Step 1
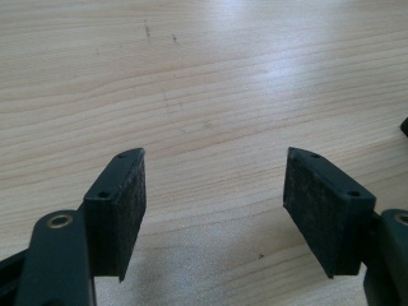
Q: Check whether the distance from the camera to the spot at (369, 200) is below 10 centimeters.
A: yes
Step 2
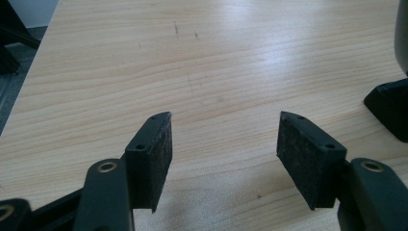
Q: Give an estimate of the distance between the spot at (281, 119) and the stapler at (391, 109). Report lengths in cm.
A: 10.9
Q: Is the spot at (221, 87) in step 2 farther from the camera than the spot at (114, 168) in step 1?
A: yes
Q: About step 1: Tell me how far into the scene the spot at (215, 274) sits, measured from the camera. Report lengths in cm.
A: 12.0
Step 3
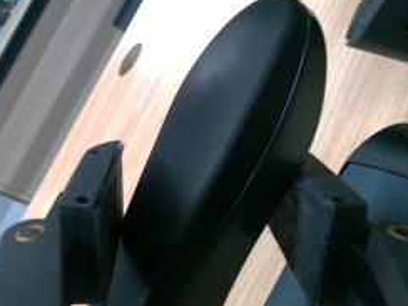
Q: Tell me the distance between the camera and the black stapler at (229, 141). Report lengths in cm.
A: 7.3
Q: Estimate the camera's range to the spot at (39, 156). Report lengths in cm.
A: 143.2
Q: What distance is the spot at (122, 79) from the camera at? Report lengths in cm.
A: 45.7
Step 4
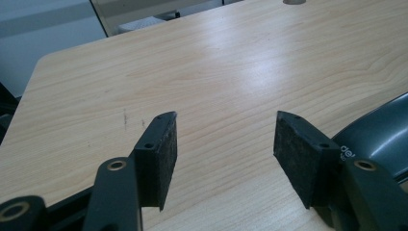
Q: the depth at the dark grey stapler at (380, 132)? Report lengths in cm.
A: 13.4
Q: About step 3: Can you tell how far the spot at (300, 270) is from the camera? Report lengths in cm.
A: 8.6
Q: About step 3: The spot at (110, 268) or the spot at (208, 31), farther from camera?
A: spot at (208, 31)
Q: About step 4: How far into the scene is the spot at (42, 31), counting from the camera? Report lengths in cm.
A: 113.7
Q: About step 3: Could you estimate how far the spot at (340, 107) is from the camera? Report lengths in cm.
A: 19.5
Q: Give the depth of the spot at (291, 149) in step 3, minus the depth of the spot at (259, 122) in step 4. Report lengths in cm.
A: -14.9
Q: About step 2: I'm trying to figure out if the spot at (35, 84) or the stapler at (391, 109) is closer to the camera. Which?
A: stapler at (391, 109)
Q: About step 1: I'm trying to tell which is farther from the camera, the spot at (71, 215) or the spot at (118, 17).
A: spot at (118, 17)
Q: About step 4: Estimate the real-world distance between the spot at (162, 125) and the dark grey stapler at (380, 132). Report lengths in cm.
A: 13.9
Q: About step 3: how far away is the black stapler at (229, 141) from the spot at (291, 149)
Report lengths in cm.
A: 1.4
